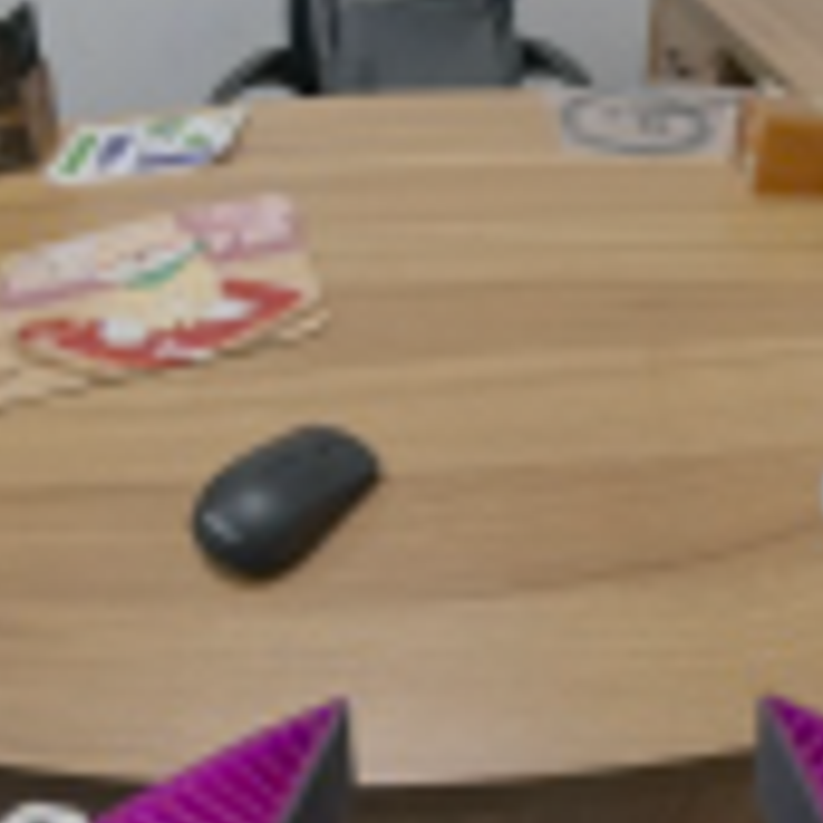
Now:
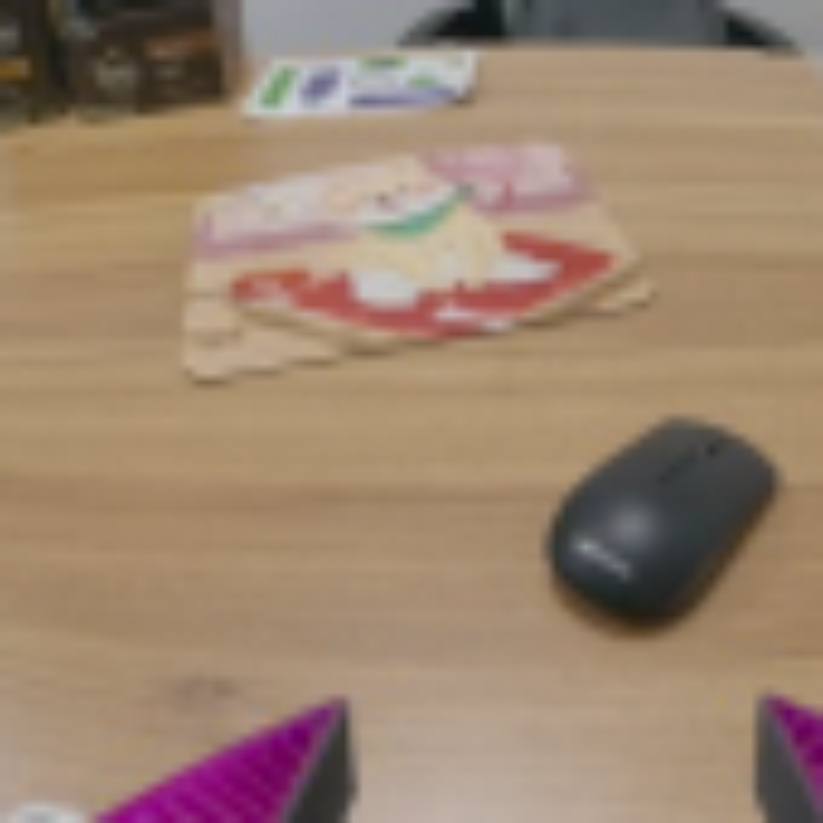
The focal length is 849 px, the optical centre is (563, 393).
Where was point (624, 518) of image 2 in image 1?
[247, 499]
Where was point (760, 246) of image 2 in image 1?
[431, 277]
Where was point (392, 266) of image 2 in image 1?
[133, 311]
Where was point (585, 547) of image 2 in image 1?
[211, 521]
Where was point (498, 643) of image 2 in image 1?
[157, 593]
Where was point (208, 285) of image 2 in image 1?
[0, 333]
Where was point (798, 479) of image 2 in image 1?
[398, 469]
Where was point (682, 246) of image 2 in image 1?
[365, 281]
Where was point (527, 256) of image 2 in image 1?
[236, 297]
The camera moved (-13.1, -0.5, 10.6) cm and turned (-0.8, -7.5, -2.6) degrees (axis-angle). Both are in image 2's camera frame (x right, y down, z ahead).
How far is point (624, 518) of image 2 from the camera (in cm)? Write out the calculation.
Match in image 1: (247, 499)
Lens distortion: too large to triangulate
Depth ≈ 30.8 cm
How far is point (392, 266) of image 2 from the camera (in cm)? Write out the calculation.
Match in image 1: (133, 311)
Lens distortion: too large to triangulate
Depth ≈ 47.6 cm
